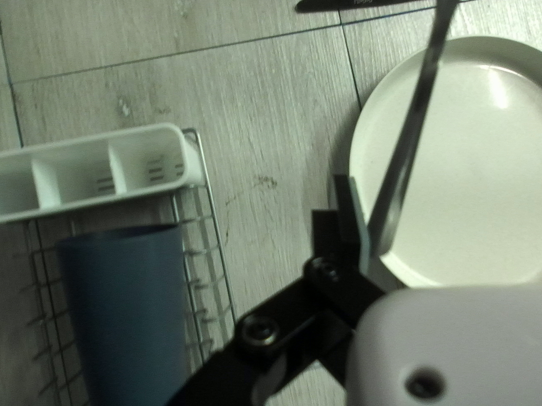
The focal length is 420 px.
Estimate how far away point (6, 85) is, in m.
0.377
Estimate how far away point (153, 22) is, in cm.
38.9
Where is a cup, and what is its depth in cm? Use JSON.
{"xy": [121, 312], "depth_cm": 28.7}
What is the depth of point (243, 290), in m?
0.387
